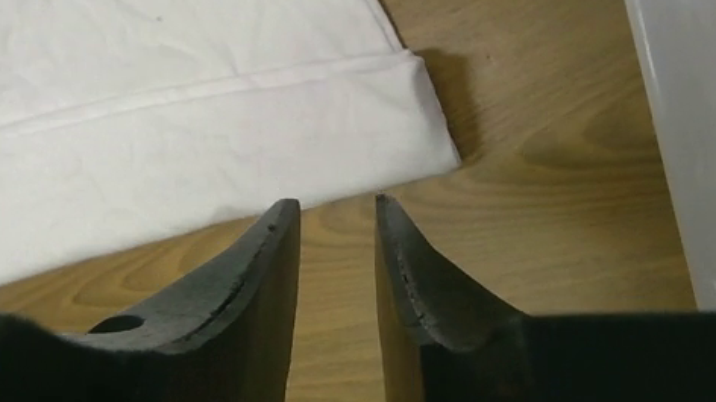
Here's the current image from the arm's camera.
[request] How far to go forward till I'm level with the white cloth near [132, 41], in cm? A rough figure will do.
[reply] 13 cm.
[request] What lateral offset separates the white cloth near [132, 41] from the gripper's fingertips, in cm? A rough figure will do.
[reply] 10 cm left.
